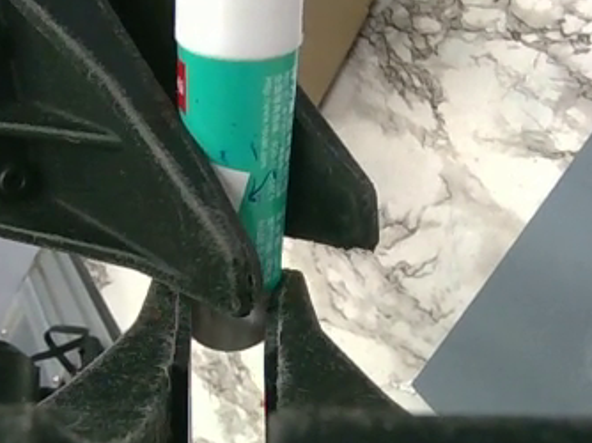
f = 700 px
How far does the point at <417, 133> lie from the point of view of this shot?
42.4 cm

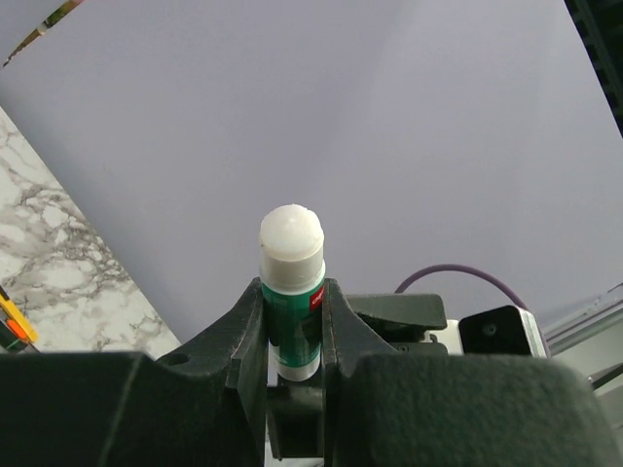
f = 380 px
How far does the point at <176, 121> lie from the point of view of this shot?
73.2 cm

